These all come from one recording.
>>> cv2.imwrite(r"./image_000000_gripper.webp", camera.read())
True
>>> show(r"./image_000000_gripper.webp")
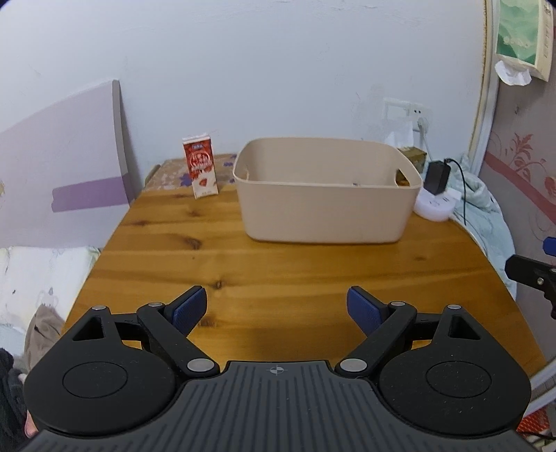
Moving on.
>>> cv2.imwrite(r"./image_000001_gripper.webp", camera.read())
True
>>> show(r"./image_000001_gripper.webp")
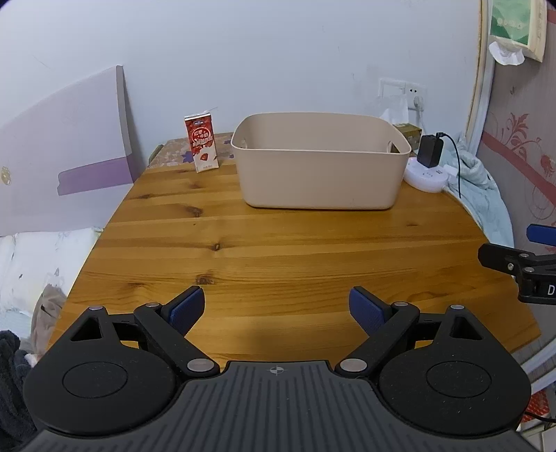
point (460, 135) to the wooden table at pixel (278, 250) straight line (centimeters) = 86
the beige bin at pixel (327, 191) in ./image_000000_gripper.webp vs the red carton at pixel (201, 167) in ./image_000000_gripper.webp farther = red carton
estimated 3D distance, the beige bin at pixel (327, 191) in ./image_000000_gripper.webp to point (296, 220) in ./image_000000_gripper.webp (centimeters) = 7
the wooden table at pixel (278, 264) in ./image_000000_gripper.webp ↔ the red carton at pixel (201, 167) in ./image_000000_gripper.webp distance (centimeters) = 27
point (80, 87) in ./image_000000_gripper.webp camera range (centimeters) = 55
